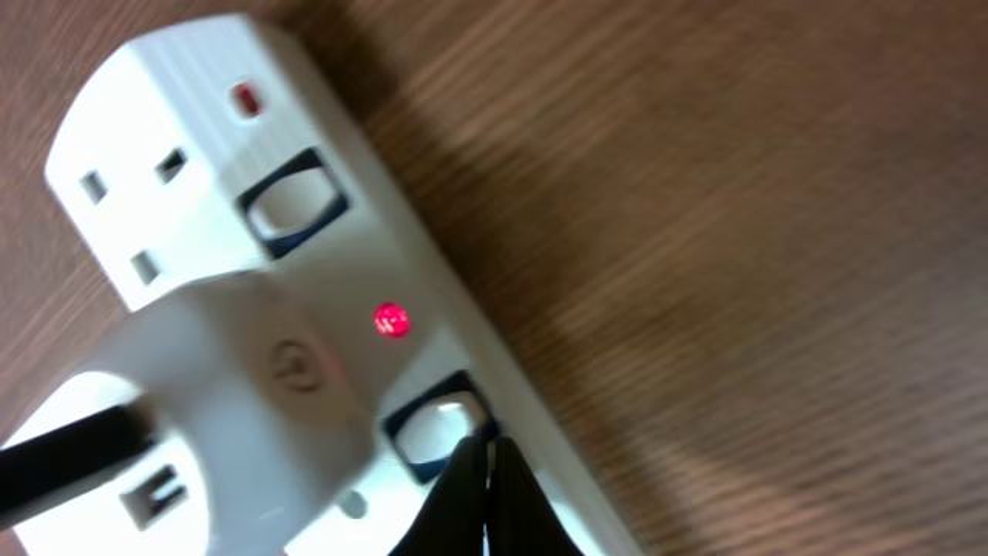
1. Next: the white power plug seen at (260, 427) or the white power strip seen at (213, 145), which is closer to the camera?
The white power plug, it seems.
